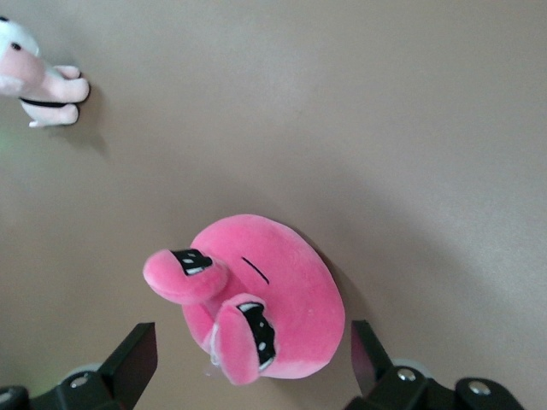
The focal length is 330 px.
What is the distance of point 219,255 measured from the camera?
29.5cm

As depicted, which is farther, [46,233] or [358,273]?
[46,233]

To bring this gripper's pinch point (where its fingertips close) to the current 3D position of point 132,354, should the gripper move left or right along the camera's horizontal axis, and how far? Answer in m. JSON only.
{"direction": "left", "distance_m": 0.043}

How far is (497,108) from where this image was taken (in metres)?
0.33

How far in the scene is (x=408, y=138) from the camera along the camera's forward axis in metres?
0.36

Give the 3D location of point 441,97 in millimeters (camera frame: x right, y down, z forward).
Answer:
(178, -117, 353)

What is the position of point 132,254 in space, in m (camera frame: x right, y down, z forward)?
(-0.230, 0.077, 0.532)

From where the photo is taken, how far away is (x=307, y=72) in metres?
0.42

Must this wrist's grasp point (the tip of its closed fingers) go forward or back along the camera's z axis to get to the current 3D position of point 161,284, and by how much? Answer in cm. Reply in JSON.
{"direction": "forward", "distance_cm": 7.7}

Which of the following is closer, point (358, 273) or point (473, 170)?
point (473, 170)

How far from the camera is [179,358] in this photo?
0.47 metres

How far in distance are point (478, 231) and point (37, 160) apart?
0.78m

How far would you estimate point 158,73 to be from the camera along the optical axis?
541 millimetres

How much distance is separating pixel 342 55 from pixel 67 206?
551mm

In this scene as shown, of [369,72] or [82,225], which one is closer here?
[369,72]

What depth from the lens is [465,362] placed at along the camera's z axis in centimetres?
32.3

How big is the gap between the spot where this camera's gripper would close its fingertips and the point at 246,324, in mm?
72

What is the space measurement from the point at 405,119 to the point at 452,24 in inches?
4.35

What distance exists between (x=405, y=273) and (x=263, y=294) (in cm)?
16.9

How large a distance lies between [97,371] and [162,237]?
0.41 m

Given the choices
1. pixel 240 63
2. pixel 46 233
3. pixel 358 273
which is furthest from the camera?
pixel 46 233

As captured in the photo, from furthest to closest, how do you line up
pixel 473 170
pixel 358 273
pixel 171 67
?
pixel 171 67 > pixel 358 273 > pixel 473 170

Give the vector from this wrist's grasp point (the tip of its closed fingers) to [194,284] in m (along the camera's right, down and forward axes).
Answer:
(-0.050, -0.001, 0.084)

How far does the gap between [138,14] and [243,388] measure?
0.62 m

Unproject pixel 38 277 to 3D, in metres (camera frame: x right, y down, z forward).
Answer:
(-0.461, 0.138, 0.637)

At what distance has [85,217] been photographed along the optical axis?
59.0 cm

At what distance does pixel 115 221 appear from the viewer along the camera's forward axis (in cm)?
55.5
